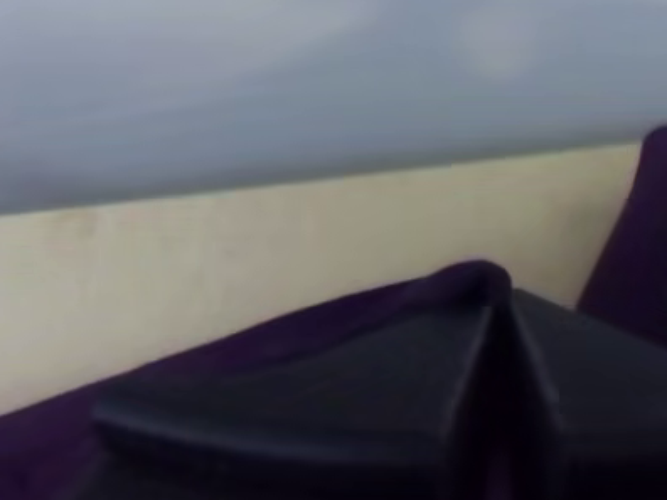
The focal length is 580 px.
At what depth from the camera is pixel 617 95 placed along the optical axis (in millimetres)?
411

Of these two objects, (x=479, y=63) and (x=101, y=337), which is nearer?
(x=101, y=337)

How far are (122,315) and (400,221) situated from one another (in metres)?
0.164

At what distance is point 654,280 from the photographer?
181 millimetres

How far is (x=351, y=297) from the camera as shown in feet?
0.859

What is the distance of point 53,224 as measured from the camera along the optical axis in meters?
0.348

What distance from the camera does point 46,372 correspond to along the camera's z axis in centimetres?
30.6

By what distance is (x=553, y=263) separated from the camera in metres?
0.267

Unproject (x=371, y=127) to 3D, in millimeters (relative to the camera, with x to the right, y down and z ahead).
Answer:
(30, -98, 460)

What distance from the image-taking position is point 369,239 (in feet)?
0.970

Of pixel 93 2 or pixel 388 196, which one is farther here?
pixel 93 2

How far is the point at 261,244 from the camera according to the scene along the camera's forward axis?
308 millimetres

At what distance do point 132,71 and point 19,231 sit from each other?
149 mm

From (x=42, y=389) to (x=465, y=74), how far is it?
358 millimetres

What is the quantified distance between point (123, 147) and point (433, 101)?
27.5 cm

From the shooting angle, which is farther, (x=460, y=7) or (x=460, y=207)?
(x=460, y=7)

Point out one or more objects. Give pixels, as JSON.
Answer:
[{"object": "dark cloth", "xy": [287, 334]}]

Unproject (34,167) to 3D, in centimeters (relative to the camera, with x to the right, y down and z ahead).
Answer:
(-30.4, -6.5, 52.0)
